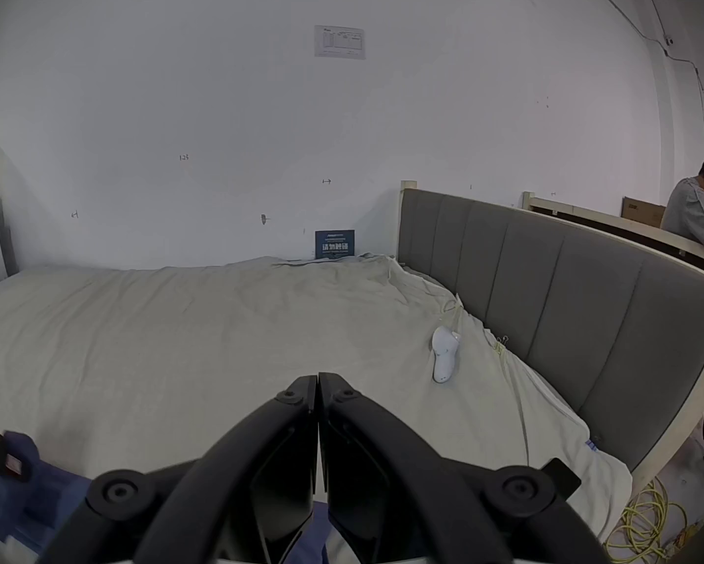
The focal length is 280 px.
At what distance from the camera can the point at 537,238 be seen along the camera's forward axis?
47.1 cm

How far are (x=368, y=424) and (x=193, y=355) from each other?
58.0 centimetres

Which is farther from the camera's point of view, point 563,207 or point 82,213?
point 563,207

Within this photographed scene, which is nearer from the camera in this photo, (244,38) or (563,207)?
(244,38)

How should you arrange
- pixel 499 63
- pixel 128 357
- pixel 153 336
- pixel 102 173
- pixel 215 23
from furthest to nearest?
pixel 499 63
pixel 102 173
pixel 215 23
pixel 153 336
pixel 128 357

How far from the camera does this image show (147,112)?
81.9 cm

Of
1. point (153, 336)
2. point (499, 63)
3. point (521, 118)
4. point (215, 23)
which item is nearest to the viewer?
point (153, 336)

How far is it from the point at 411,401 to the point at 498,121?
4.798 ft

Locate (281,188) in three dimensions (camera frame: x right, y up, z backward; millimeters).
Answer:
(-292, 393, -1103)

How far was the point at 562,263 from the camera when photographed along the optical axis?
1.357 feet

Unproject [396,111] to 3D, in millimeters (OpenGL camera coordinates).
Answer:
(216, 751, -1086)

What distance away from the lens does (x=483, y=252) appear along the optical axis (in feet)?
2.11

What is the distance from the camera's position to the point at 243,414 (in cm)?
41.3

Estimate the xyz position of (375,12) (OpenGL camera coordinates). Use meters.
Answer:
(0.150, 1.212, -0.873)

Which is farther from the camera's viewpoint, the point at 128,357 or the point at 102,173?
the point at 102,173

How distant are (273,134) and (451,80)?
90.3 centimetres

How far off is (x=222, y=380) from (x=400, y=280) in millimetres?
635

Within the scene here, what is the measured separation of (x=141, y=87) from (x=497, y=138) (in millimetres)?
1769

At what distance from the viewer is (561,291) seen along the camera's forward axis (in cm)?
41.7

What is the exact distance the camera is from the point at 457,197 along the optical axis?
0.77m

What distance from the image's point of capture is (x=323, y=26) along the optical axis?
86.1 centimetres

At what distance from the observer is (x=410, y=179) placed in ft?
4.01

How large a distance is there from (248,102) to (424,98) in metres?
0.79
